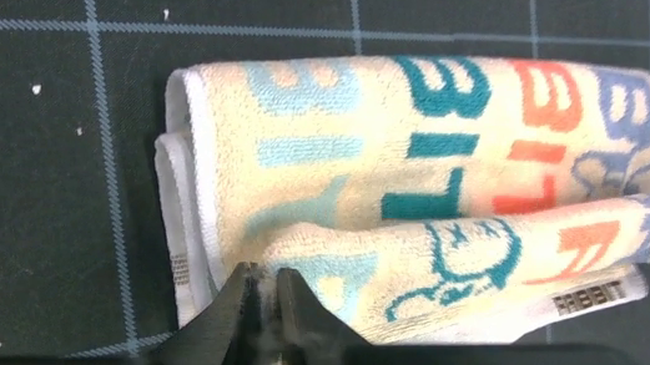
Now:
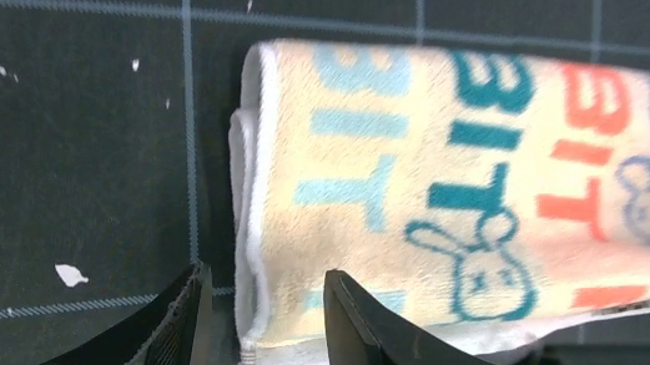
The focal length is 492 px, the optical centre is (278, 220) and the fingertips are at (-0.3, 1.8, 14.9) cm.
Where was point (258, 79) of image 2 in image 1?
[185, 106]
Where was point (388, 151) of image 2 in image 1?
[344, 171]
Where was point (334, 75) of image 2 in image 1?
[275, 98]
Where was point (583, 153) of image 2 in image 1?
[539, 152]
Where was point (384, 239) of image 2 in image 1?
[338, 252]
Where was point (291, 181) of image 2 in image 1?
[241, 220]
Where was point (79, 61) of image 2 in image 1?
out of view
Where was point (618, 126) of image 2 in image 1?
[571, 122]
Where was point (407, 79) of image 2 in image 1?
[357, 93]
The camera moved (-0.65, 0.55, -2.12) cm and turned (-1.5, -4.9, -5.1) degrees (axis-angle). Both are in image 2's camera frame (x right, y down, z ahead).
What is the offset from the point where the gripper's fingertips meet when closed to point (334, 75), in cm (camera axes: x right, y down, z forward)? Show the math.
Same point in image 1: (275, 98)
Lens distortion: too large to triangulate
Depth by eye ≈ 17.2 cm
Right of the camera = (x - centre x) · depth / focal length = (334 - 278) · 17.2 / 492 = 2.0 cm
Down from the camera = (y - centre y) · depth / focal length = (75 - 220) · 17.2 / 492 = -5.1 cm
From the fingertips = (right, down, depth) - fingertips = (2.0, -5.1, 17.2) - (-0.3, 1.8, 14.9) = (2.3, -6.9, 2.3) cm
Between the fingers? no
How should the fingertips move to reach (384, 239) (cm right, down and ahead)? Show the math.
Same point in image 1: (338, 252)
Lens distortion: small
With the camera's turn undone = (338, 252) rotated by (1.5, 4.9, 5.1) degrees = (379, 247)
Parallax in y = 247 - 239 = 8 px, too small to triangulate
Depth by eye ≈ 19.6 cm
Right of the camera = (x - centre x) · depth / focal length = (384 - 278) · 19.6 / 492 = 4.2 cm
Down from the camera = (y - centre y) · depth / focal length = (239 - 220) · 19.6 / 492 = 0.8 cm
From the fingertips = (right, down, depth) - fingertips = (4.2, 0.8, 19.6) - (-0.3, 1.8, 14.9) = (4.5, -1.0, 4.7) cm
Between the fingers? no
